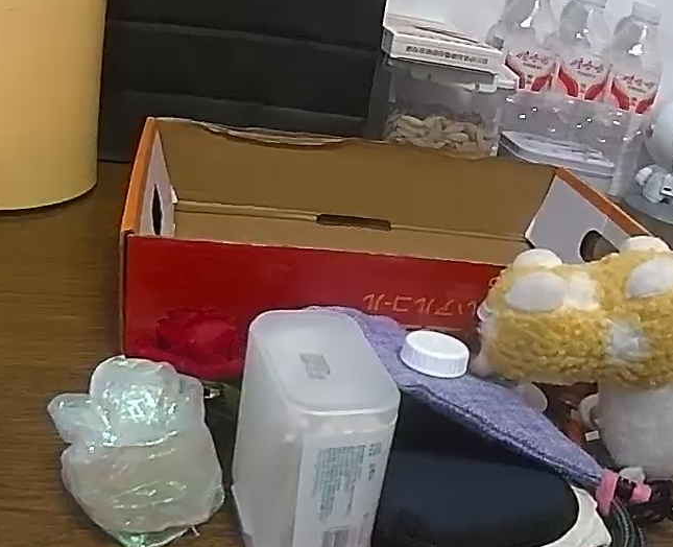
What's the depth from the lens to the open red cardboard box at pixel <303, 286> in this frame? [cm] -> Close to 37.9 centimetres.
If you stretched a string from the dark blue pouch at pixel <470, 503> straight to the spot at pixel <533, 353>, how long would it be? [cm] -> ~8.7 centimetres
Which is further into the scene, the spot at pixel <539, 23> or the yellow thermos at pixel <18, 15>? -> The spot at pixel <539, 23> is the farther one.
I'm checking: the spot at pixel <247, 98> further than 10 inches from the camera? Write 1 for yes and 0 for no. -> 1
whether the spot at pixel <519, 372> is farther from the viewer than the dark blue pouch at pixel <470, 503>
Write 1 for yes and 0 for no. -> 1
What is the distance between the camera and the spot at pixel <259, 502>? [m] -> That's 0.261 metres.
